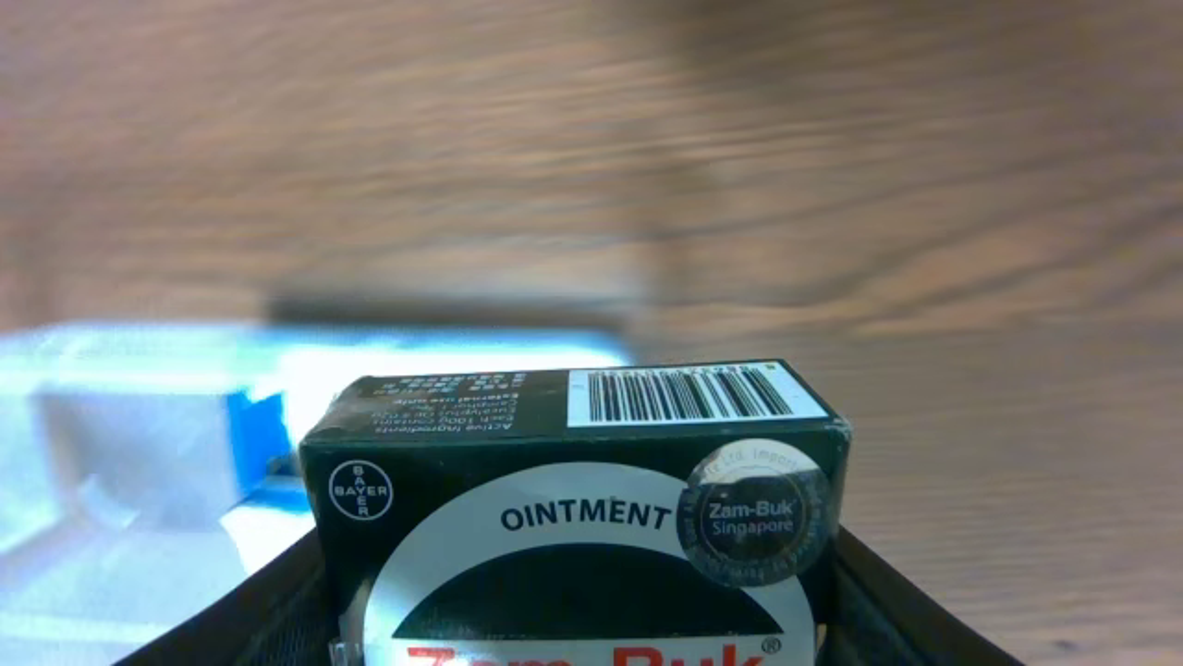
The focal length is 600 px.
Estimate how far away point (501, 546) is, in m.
0.067
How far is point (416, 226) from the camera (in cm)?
26.8
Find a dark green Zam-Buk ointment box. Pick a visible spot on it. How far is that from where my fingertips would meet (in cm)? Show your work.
Where the fingertips would meet: at (584, 551), depth ≈ 9.5 cm
Dark green Zam-Buk ointment box: at (577, 517), depth ≈ 6.6 cm
Ahead = object depth - fingertip depth = 6.6 - 9.5 = -2.9 cm
Right of the fingertips ≈ -0.1 cm
Down from the fingertips ≈ -1.4 cm
Straight-line distance = √(ahead² + right² + down²) = √((-2.9)² + (-0.1)² + (-1.4)²) = 3.2 cm
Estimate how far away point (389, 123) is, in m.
0.259
